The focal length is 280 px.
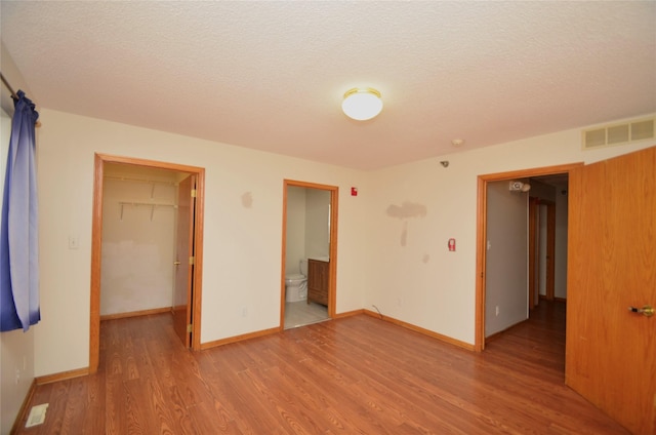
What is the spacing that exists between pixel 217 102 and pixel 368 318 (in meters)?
3.79

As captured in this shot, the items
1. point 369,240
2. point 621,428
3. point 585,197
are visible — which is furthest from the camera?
point 369,240

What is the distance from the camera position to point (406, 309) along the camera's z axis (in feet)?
13.8

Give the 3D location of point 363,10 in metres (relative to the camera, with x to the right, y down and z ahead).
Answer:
(0.16, -0.95, 1.30)

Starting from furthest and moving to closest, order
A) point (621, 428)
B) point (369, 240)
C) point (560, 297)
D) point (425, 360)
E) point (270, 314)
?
point (560, 297), point (369, 240), point (270, 314), point (425, 360), point (621, 428)

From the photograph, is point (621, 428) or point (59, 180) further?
point (59, 180)

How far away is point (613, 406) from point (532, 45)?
2751 mm

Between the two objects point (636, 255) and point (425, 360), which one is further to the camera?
point (425, 360)

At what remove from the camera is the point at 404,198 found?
14.1ft

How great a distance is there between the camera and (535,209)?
5.28 metres

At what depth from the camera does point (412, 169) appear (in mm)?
4199

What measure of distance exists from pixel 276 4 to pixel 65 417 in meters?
3.11

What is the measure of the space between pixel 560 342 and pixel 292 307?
3.92m

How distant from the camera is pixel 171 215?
470cm

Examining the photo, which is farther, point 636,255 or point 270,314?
point 270,314

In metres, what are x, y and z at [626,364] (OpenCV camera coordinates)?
(2.28, 1.12, 2.15)

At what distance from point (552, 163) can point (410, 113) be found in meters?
1.66

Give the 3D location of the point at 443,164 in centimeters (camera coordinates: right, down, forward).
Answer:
(155, -71, 379)

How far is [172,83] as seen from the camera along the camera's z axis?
6.61ft

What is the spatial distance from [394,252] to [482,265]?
4.31 feet

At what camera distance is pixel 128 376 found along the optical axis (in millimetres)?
2674

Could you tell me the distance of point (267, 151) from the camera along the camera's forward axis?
3795mm

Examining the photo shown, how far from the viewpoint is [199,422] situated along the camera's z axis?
6.84ft
